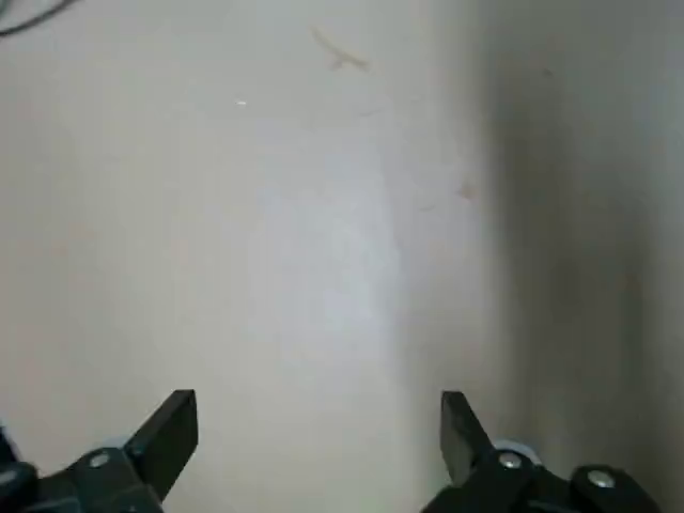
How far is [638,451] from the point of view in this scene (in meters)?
0.525

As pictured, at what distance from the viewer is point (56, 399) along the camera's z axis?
691 millimetres

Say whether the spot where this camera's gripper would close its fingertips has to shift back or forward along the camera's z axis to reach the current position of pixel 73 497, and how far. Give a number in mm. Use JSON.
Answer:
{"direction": "back", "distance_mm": 69}

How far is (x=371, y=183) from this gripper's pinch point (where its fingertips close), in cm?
35.9

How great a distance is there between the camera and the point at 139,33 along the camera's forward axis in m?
0.478

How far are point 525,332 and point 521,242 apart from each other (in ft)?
0.379

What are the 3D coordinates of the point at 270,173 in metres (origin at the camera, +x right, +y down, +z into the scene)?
(-0.088, -0.107, 0.501)

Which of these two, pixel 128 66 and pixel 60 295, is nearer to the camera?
pixel 128 66

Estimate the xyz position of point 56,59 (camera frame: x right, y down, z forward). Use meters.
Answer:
(-0.355, -0.251, 0.507)

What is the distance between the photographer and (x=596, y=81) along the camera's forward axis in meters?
0.410

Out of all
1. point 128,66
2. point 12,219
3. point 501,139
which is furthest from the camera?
point 12,219

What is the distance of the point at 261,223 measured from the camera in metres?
0.524

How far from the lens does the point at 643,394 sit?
19.73 inches

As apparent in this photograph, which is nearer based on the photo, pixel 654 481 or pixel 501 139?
pixel 501 139

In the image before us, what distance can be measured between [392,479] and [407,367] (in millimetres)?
194

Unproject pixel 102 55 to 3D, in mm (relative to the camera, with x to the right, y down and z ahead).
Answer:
(-291, -250, 494)

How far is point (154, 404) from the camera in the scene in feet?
2.144

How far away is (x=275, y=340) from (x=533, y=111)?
0.421 metres

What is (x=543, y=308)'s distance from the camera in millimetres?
490

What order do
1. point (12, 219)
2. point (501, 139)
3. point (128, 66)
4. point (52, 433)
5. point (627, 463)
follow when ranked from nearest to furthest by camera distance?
point (501, 139), point (128, 66), point (627, 463), point (12, 219), point (52, 433)

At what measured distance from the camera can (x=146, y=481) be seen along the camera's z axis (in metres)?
0.110

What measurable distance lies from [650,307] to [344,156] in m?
0.389

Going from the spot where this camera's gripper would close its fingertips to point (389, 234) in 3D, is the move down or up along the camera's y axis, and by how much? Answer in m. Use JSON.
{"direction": "up", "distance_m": 0.084}

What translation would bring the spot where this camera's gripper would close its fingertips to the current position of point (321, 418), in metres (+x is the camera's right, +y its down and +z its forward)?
(-0.025, 0.176, 0.445)

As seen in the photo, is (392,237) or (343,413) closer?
(392,237)

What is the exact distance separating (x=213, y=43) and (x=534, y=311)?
19.15 inches

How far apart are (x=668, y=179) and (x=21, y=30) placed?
758 millimetres
